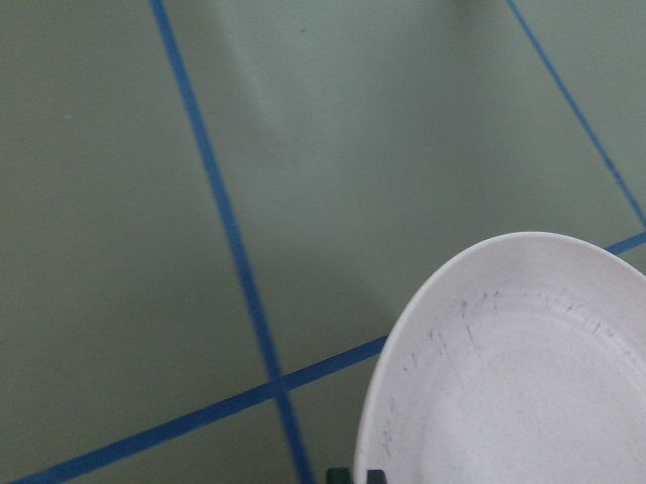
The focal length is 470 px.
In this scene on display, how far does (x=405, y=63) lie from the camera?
0.450m

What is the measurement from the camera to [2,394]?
0.251 m

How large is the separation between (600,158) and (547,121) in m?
0.073

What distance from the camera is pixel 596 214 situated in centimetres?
47.3

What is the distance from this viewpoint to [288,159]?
1.204ft

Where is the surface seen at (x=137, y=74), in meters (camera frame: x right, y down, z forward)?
(-0.137, -0.126, 0.346)

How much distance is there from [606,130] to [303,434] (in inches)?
18.63

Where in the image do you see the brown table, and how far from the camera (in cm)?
(120,203), 30.9 cm

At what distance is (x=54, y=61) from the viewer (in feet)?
1.072

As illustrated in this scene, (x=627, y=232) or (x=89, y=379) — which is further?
(x=627, y=232)

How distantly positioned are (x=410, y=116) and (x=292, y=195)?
0.149 metres

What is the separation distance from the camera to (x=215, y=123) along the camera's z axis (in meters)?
0.355

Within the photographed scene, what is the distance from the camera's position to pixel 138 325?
287mm

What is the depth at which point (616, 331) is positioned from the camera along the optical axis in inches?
9.37

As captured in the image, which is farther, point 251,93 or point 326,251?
point 251,93

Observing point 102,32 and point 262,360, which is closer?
point 262,360

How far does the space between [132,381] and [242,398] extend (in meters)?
0.066

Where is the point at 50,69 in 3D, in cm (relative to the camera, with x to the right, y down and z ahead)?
(-18.9, -12.2, 32.4)
